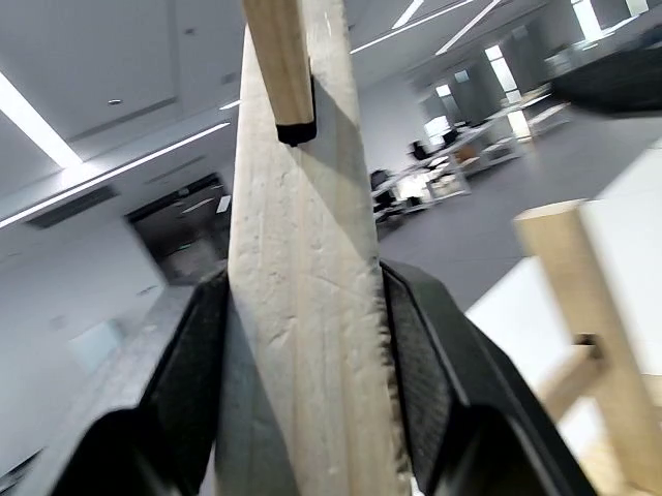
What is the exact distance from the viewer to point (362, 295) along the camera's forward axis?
7.2cm

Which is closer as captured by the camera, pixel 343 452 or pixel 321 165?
pixel 343 452

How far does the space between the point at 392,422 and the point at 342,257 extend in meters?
0.037

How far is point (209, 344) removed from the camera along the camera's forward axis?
0.067 m

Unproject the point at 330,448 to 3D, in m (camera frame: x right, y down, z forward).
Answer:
(0.000, 0.038, 0.062)

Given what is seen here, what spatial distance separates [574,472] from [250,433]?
0.054 meters

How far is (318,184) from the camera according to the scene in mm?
83

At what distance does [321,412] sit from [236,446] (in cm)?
1.8

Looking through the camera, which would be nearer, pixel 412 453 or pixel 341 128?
pixel 412 453

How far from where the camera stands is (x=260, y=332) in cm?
7.1

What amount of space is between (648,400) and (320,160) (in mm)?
257

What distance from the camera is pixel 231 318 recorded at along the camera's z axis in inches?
2.89

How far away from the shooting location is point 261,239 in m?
0.078

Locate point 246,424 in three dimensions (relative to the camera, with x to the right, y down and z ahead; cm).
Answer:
(-1.7, 3.4, 6.4)

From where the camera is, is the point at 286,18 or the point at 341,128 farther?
the point at 341,128

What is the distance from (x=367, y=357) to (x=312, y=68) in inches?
3.47

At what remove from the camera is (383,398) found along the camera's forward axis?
0.212 ft

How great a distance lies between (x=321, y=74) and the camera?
0.098 metres

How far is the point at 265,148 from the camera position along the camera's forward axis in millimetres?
88

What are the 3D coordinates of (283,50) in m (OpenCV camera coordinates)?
(-0.010, -0.046, 0.069)
